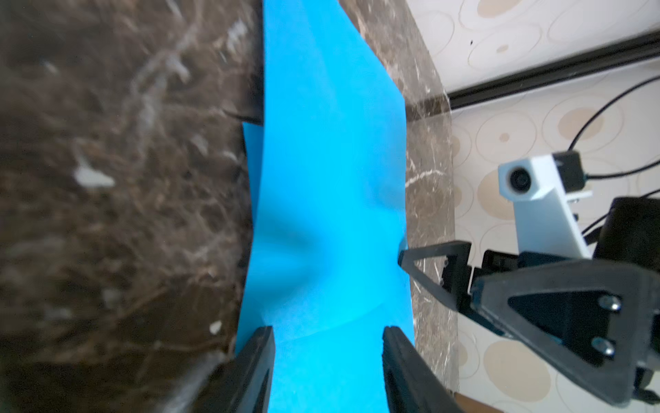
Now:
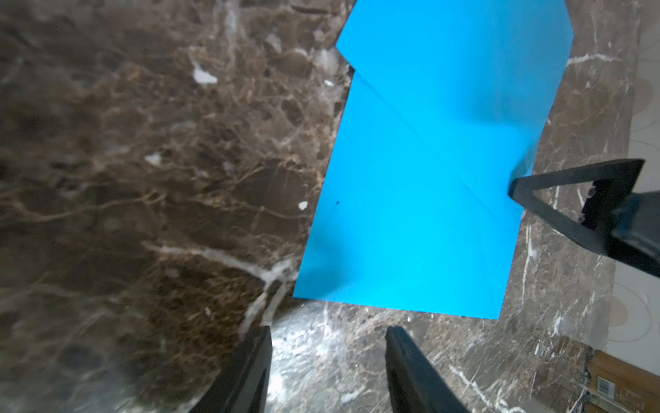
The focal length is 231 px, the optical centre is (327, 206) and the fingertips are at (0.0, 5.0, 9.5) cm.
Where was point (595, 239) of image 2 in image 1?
[451, 298]
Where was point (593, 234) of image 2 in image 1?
[449, 295]
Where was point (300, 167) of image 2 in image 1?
[217, 280]
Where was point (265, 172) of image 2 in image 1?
[168, 295]
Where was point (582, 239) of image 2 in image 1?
[444, 299]
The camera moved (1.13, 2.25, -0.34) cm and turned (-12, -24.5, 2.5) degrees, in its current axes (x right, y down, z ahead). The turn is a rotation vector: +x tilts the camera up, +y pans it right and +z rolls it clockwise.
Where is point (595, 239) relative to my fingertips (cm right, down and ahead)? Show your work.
In image 1: (451, 298)
Lens distortion: small, but non-square pixels can throw off triangulation
Depth by eye ≈ 15.7 cm
Right of the camera ≈ 18.3 cm
Down from the camera ≈ 2.1 cm
Offset = (right, down, depth) - fingertips = (18.3, 2.1, 15.7) - (0.0, 5.0, 9.5) = (18.3, -2.9, 6.2) cm
If I closed now, would that point be between the fingertips? no
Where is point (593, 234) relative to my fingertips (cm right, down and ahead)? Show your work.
In image 1: (449, 295)
Lens distortion: small, but non-square pixels can throw off triangulation
Depth by eye ≈ 15.7 cm
Right of the camera ≈ 18.2 cm
Down from the camera ≈ 1.8 cm
Offset = (right, down, depth) - fingertips = (18.2, 1.8, 15.7) - (0.0, 5.0, 9.5) = (18.2, -3.2, 6.2) cm
If I closed now, would that point be between the fingertips? no
